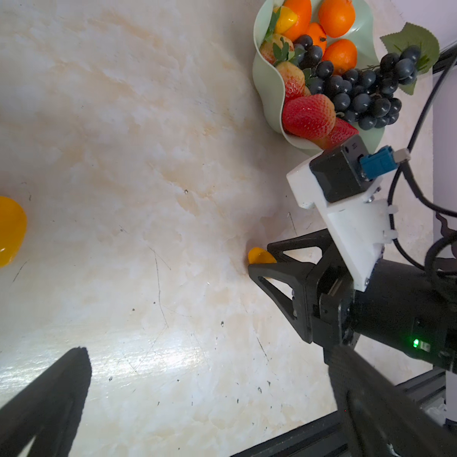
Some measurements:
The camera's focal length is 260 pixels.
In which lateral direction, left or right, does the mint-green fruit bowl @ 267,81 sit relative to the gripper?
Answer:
Right.
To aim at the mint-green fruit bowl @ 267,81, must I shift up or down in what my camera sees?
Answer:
Up.
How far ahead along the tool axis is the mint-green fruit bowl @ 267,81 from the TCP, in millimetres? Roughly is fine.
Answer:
Approximately 201 millimeters.
